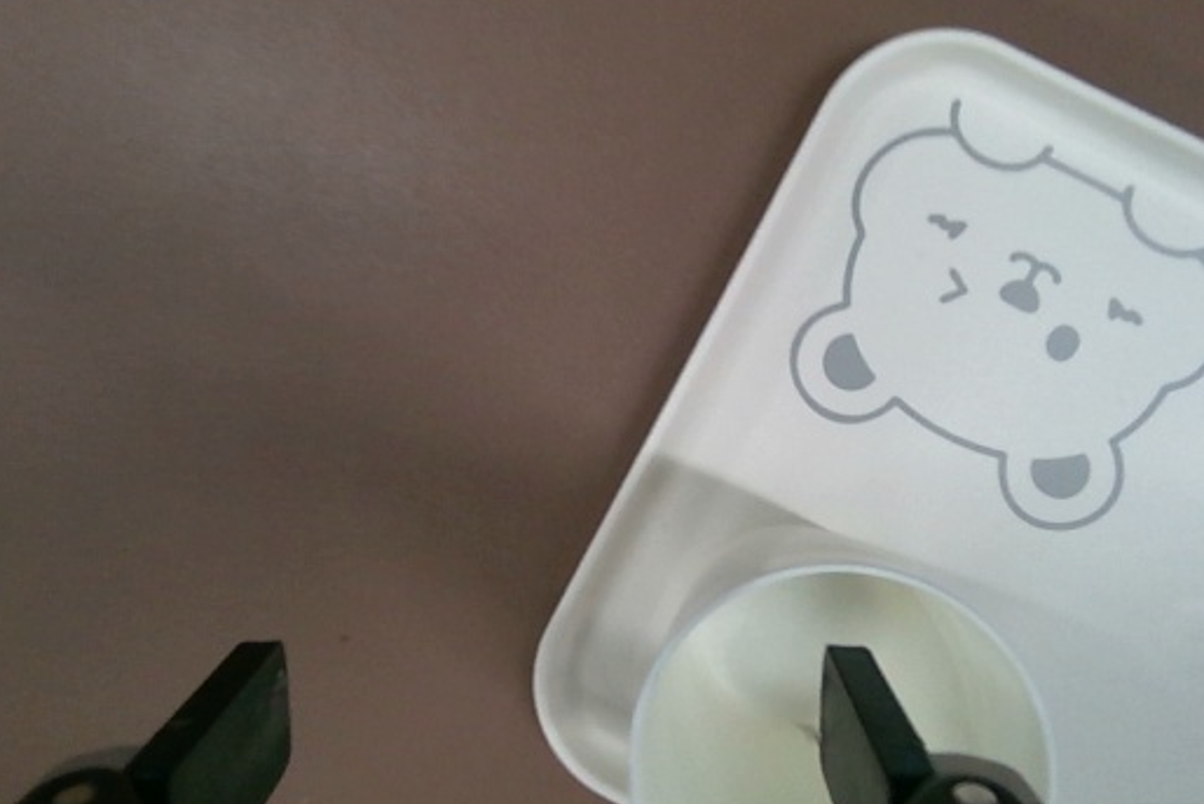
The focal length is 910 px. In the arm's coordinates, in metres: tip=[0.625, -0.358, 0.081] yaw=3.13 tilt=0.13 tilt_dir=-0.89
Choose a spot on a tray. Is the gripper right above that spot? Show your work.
Tray: at (1029, 341)
Where the gripper would land: (598, 586)
Gap right in the picture ≈ 0.115 m
Gap up in the picture ≈ 0.064 m
Picture right, in the arm's axes = (cos(yaw), sin(yaw)) = (cos(3.13), sin(3.13)) = (-1.000, 0.012)
Picture up, in the arm's axes = (-sin(yaw), cos(yaw)) = (-0.012, -1.000)
Move = gap right × picture right + gap up × picture up = 0.115 × (-1.000, 0.012) + 0.064 × (-0.012, -1.000) = (-0.116, -0.063) m
New position = tip + move = (0.625, -0.358) + (-0.116, -0.063) = (0.509, -0.421) m
Length of the move = √((-0.116)² + (-0.063)²) = 0.132 m
Lined up (within 0.02 m)? 0.132 ≥ 0.02, so no
